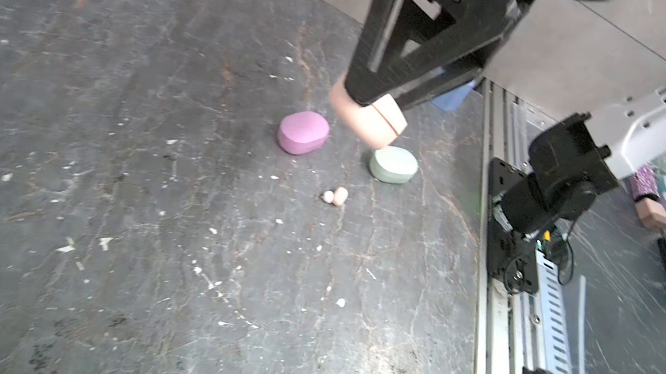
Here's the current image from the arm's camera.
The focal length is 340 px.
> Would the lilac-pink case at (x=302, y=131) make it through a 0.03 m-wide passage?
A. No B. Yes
A.
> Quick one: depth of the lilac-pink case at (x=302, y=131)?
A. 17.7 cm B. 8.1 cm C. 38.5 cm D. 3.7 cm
C.
